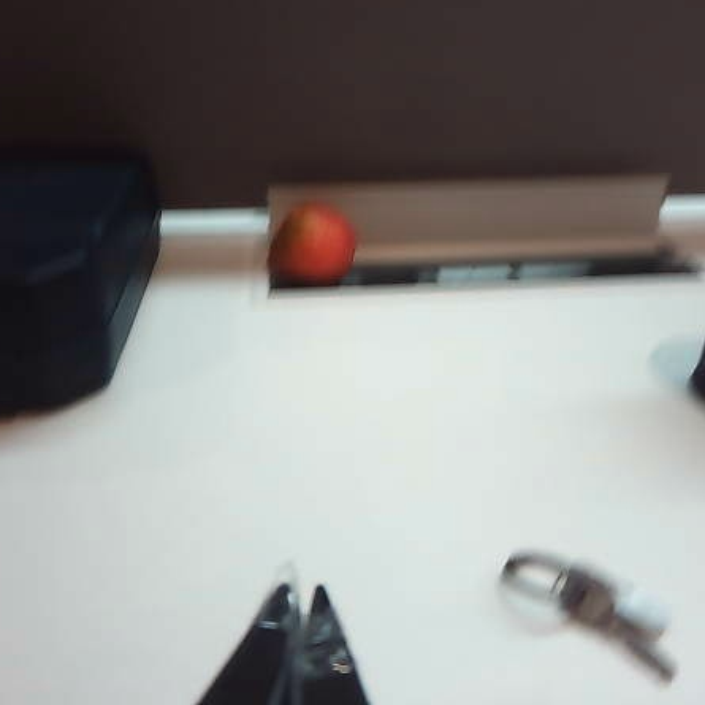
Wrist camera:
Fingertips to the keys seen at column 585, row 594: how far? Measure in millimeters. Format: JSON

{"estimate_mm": 256}

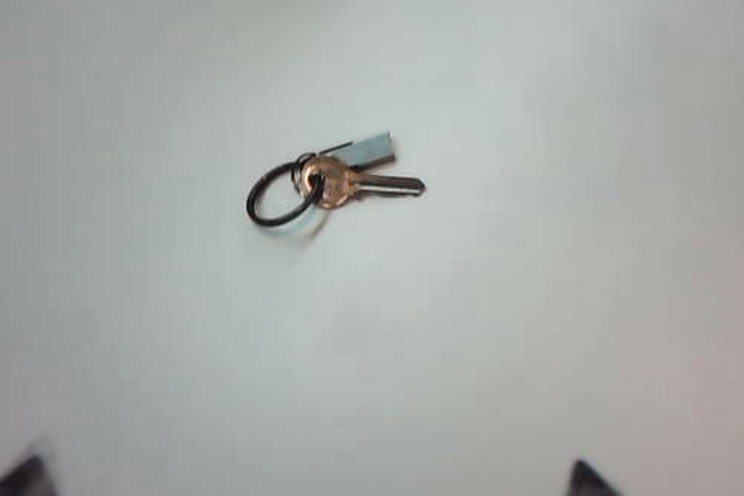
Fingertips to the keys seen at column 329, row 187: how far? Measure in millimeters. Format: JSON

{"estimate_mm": 204}

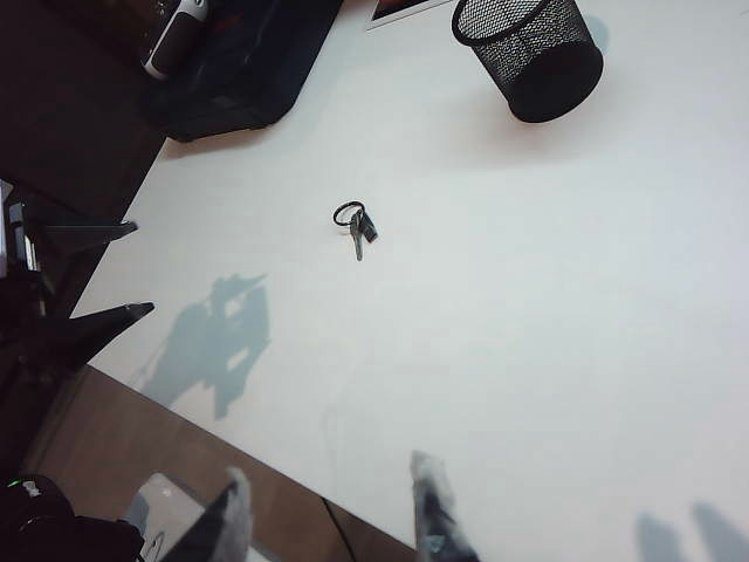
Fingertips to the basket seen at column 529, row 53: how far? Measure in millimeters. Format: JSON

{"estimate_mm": 397}

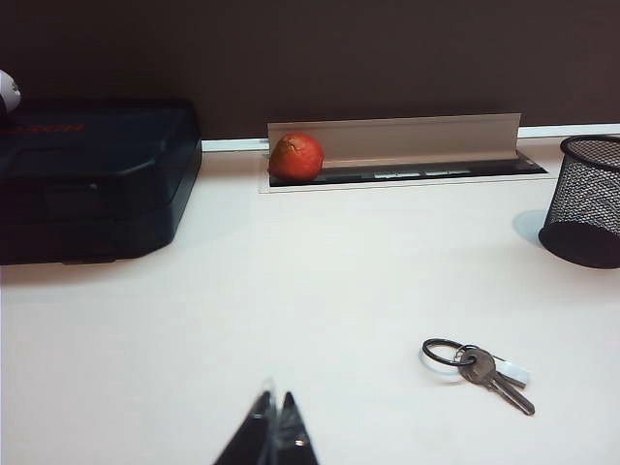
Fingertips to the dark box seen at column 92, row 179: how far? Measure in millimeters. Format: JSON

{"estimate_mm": 353}

